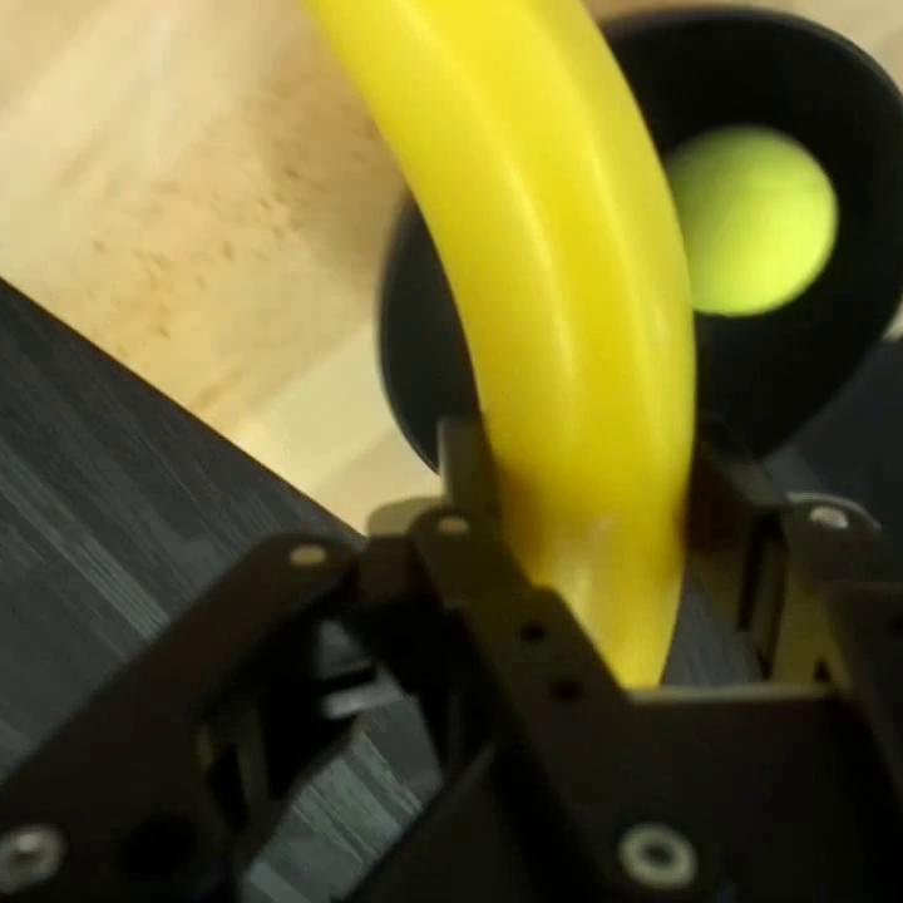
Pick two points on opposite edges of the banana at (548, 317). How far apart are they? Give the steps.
Real span ≈ 3.6 cm
Opposite edges: (468, 347), (686, 266)
Apparent span = sqrt((686 - 468)^2 + (347 - 266)^2) = 233 px
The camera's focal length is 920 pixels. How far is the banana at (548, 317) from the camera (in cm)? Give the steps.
Distance from the camera = focal length * real span / apparent span = 920 * 3.6 / 233 = 14.2 cm
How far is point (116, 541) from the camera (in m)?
1.34
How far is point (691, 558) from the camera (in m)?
0.17
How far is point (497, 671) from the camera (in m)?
0.09
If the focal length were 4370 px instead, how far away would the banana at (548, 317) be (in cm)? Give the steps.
Distance from the camera = focal length * real span / apparent span = 4370 * 3.6 / 233 = 67.5 cm
